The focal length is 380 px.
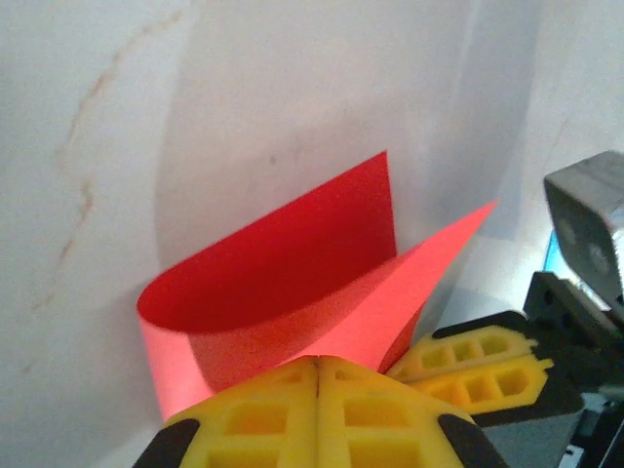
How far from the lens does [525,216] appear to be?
0.259 m

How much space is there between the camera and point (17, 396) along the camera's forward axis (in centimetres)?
6.7

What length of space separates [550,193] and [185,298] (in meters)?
0.127

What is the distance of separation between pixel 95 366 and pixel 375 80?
106 millimetres

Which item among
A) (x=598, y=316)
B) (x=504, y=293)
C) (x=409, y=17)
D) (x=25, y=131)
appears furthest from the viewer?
(x=504, y=293)

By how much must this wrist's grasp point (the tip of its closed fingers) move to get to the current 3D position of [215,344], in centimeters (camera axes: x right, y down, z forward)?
(-2.6, -0.7, 0.2)

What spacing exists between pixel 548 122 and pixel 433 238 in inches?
6.11

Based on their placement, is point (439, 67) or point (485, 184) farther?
point (485, 184)

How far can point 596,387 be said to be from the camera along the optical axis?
12.2 centimetres

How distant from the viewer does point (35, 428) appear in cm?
7.0

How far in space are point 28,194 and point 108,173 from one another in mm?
13

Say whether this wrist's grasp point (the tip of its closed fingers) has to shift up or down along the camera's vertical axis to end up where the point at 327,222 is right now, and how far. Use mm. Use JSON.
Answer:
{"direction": "up", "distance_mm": 38}

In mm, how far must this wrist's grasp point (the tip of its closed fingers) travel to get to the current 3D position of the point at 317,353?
32

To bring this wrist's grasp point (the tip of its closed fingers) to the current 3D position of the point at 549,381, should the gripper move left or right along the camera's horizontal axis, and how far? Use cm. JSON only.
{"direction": "right", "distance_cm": 7.9}

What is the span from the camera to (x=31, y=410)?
0.227ft

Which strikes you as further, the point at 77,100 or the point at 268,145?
the point at 268,145

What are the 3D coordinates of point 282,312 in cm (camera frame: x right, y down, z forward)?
(-0.9, 2.3, 11.0)

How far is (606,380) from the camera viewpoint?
0.123 m

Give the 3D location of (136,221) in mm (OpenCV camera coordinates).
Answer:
(-35, -2, 75)

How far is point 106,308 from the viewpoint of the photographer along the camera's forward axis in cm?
7.5

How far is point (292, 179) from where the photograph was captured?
0.336ft

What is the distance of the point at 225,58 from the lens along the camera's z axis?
0.268 ft

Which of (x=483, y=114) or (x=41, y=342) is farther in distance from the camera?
(x=483, y=114)

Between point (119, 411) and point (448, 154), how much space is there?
14.7cm

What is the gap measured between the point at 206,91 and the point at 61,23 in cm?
2.7

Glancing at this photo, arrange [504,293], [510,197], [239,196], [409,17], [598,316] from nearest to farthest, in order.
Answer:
[239,196], [409,17], [598,316], [510,197], [504,293]

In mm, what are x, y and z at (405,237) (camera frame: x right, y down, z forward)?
(36, 2, 151)
